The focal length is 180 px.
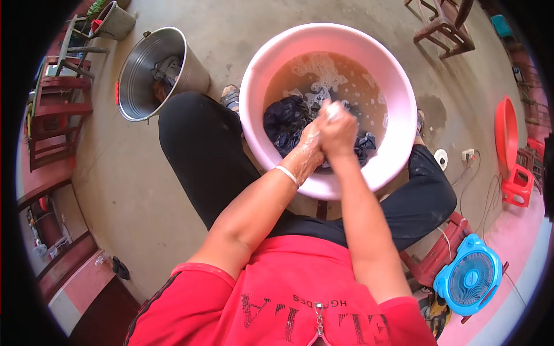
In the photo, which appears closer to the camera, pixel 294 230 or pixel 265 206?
pixel 265 206

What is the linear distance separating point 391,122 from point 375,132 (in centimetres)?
7.7

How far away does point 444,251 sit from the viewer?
52.4cm

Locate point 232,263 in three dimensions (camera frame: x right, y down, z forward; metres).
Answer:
(-0.077, 0.121, 0.221)

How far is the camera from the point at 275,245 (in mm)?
324

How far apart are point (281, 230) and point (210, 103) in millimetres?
275

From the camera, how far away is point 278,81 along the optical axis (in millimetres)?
565

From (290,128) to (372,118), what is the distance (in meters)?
0.320

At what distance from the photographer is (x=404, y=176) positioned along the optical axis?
72.3 cm

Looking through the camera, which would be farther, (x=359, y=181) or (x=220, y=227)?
(x=359, y=181)

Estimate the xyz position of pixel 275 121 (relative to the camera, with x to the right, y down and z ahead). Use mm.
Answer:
(-38, -186, 567)

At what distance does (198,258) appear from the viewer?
0.200 meters

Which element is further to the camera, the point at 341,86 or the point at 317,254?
the point at 341,86

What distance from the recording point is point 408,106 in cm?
46.6

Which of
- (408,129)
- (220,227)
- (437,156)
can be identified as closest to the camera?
(220,227)

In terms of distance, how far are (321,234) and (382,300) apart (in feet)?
0.605

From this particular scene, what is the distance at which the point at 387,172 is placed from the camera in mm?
526

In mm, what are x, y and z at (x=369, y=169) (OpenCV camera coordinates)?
(300, -31, 596)

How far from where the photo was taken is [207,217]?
12.05 inches

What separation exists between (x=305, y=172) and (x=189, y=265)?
265 mm

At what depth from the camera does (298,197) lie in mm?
758

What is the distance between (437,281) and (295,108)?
3.477ft

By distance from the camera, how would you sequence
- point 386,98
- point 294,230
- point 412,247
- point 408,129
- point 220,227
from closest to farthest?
point 220,227
point 294,230
point 408,129
point 386,98
point 412,247
